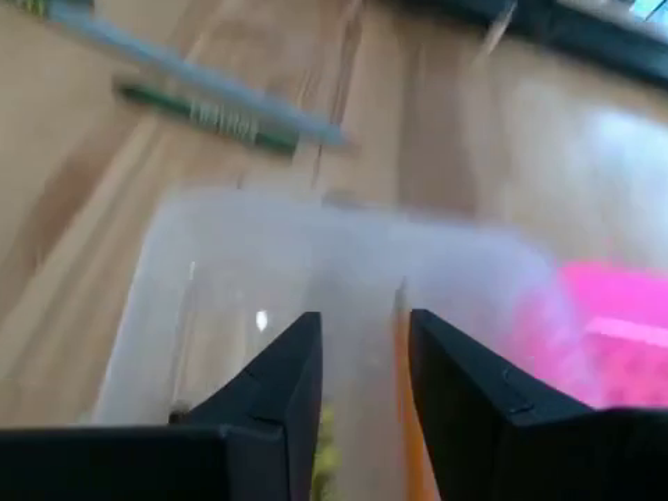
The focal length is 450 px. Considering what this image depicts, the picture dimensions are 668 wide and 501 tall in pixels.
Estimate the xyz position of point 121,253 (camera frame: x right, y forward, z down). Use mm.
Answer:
(-74, 154, 1)

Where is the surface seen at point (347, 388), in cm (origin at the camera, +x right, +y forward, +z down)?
(0.4, 14.6, 4.5)

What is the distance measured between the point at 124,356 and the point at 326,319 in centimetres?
6.6

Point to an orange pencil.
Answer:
(407, 416)

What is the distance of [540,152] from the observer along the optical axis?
27.0 centimetres

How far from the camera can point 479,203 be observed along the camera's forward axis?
0.740 feet

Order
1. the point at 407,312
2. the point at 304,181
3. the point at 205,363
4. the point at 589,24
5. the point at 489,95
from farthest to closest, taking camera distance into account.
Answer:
1. the point at 589,24
2. the point at 489,95
3. the point at 304,181
4. the point at 407,312
5. the point at 205,363

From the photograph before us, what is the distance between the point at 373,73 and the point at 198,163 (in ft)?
0.44

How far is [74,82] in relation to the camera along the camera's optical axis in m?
0.20

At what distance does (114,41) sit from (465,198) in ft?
0.62

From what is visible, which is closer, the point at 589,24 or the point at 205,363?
the point at 205,363

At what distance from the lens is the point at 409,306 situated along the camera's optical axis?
0.17 meters

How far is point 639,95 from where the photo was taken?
358 millimetres

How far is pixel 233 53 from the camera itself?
0.24 m

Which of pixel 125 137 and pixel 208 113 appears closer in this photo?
pixel 125 137

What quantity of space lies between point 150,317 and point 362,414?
2.91 inches

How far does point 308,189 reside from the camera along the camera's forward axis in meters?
0.20

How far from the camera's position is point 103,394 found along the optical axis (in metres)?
0.12
